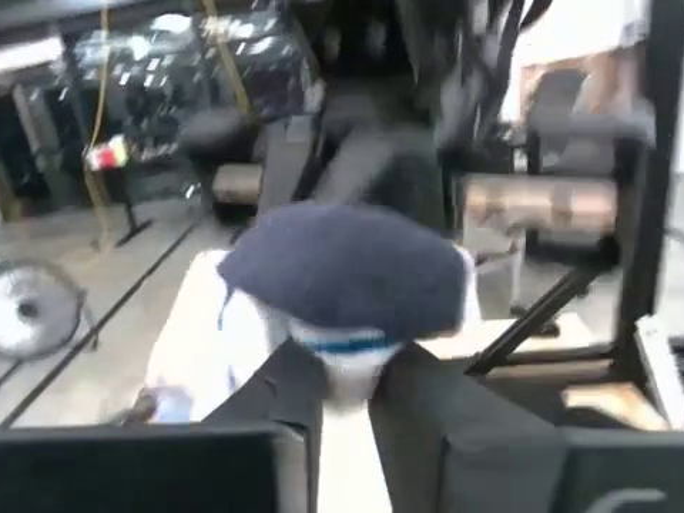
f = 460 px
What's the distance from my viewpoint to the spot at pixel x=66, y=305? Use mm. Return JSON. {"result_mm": 2621}
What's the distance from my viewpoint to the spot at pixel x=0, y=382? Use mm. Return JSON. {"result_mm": 2399}
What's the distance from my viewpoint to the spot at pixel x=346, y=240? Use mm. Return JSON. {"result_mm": 79}
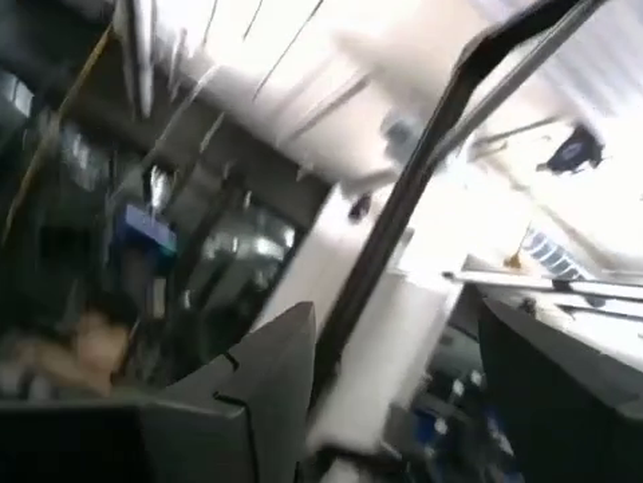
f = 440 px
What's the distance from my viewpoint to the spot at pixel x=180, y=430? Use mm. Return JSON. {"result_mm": 41}
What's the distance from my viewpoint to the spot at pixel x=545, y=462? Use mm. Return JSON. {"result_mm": 71}
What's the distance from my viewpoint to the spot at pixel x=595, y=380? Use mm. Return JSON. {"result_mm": 61}
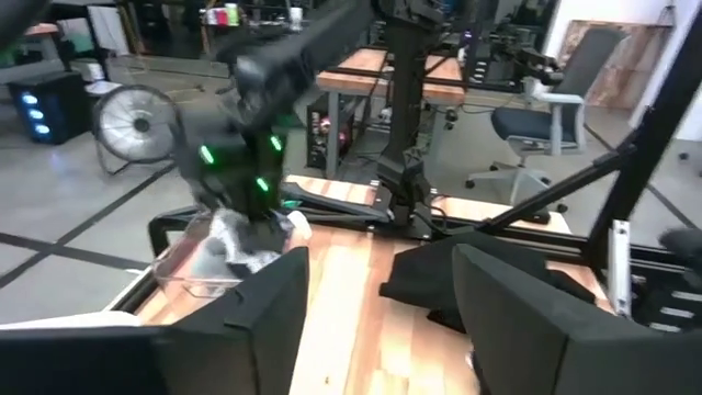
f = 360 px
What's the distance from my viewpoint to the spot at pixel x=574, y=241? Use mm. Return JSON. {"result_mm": 706}
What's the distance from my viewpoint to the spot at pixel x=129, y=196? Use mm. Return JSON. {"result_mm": 2328}
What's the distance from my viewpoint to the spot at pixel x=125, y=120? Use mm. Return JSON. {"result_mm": 2542}
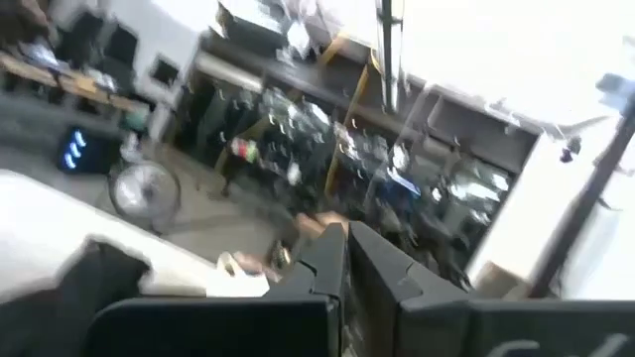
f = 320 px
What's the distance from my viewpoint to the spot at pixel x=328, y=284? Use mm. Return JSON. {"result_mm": 64}
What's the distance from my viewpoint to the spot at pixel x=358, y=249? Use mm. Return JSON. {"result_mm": 87}
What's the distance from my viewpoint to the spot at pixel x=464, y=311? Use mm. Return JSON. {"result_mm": 38}
